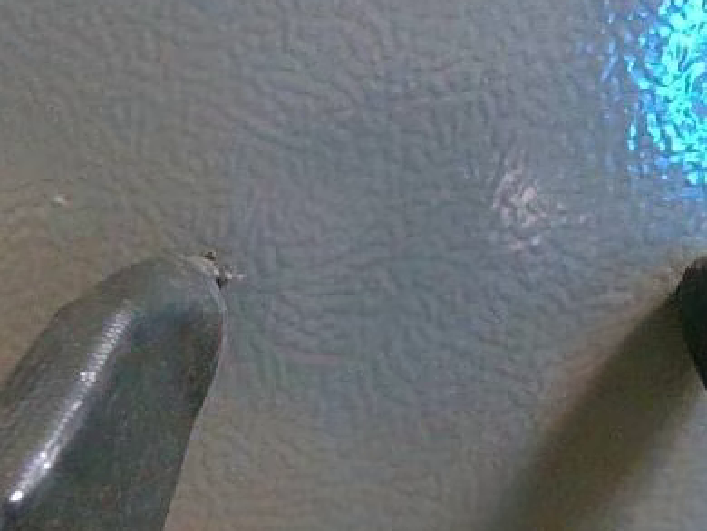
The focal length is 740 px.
delta depth the grey fridge door at (358, 11) vs the spot at (77, 493)? Tell me briefly.
=> 1.2 in behind.
Distance of the spot at (292, 499) from the lens? Tell me briefly.
=> Looks like 4.3 in.
How far back from the lens is the spot at (664, 182)? Answer in a sentence.
=> It's roughly 3.9 in from the lens.
Along the viewing direction, how far away is the spot at (639, 506)? Answer in a sentence.
=> The spot at (639, 506) sits about 4.1 in away.
